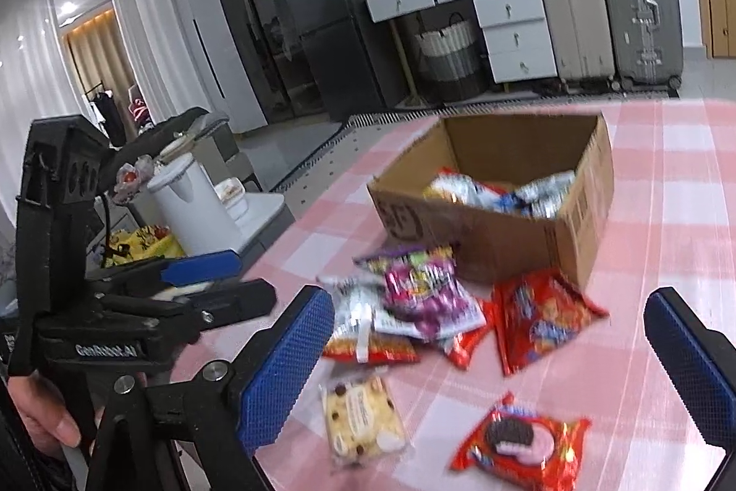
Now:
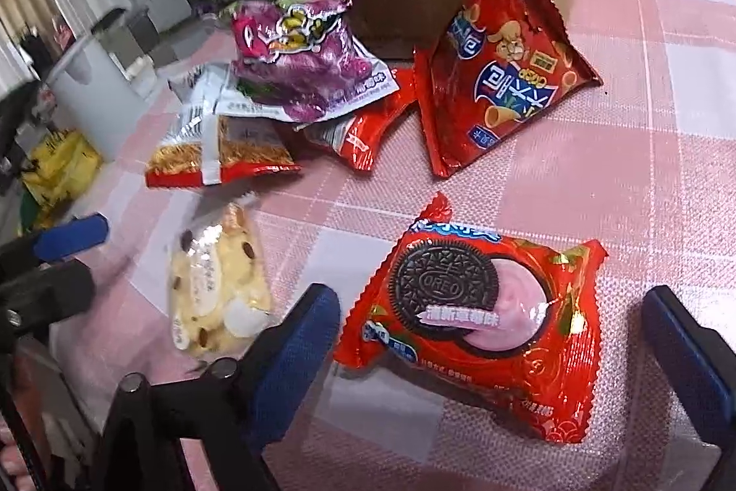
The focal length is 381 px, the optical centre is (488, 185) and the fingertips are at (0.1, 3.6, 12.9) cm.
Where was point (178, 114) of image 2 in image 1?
[338, 314]
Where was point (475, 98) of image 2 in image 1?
[530, 339]
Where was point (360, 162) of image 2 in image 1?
[461, 362]
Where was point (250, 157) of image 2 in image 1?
[388, 348]
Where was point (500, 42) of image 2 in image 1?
[544, 310]
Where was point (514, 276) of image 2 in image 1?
[540, 432]
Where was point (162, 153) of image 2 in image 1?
[332, 342]
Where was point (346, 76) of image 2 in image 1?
[454, 312]
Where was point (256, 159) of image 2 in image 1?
[392, 350]
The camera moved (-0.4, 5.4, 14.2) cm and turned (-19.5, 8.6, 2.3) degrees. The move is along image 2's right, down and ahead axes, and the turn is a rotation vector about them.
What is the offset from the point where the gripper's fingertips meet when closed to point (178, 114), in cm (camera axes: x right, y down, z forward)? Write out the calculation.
Same point in image 1: (338, 314)
Lens distortion: too large to triangulate
Depth by eye ≈ 15.1 cm
Right of the camera ≈ -16.7 cm
Down from the camera ≈ -3.8 cm
Offset = (right, down, depth) - fingertips = (-16.7, -3.8, 15.1) - (0.1, 3.6, 12.9) = (-16.8, -7.4, 2.2) cm
Between the fingers? no
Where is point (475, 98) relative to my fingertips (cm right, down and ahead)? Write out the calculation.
Same point in image 1: (530, 339)
Lens distortion: too large to triangulate
Depth by eye ≈ 15.6 cm
Right of the camera = (x - centre x) × depth / focal length = (475 - 488) × 15.6 / 381 = -0.5 cm
Down from the camera = (y - centre y) × depth / focal length = (98 - 185) × 15.6 / 381 = -3.6 cm
Offset = (right, down, depth) - fingertips = (-0.5, -3.6, 15.6) - (0.1, 3.6, 12.9) = (-0.6, -7.2, 2.7) cm
Between the fingers? no
